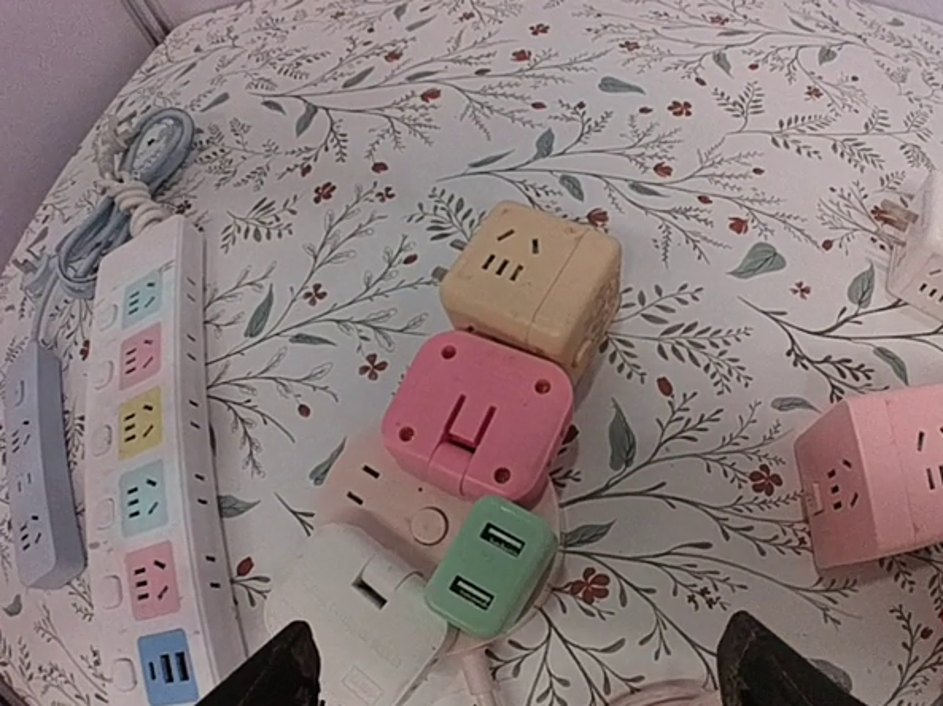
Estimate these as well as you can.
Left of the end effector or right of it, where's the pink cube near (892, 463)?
right

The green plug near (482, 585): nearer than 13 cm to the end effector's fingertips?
yes

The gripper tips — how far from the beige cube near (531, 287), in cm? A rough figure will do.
roughly 14 cm

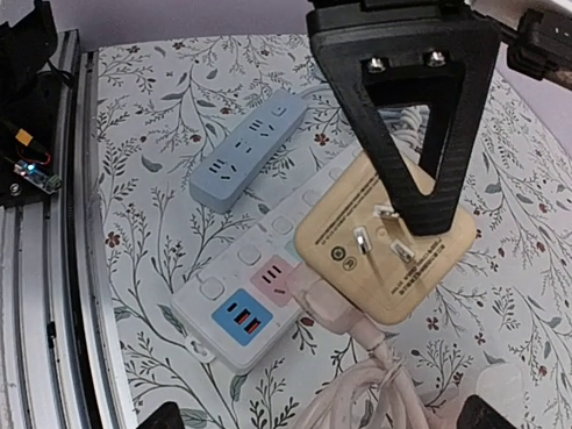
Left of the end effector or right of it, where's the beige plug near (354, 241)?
right

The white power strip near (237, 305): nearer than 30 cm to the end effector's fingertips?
yes

